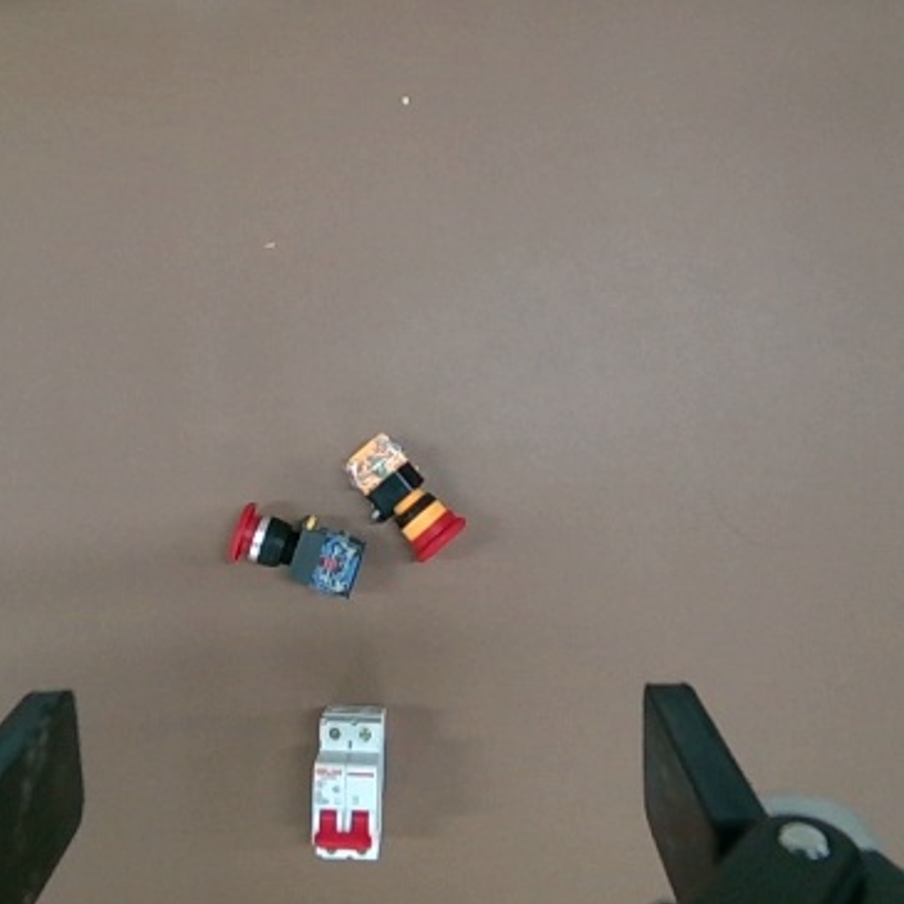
The width across the white circuit breaker at pixel 347,781 works out to 1.5 inches.
In this image, the depth of the white circuit breaker at pixel 347,781 is roughly 20.6 inches.
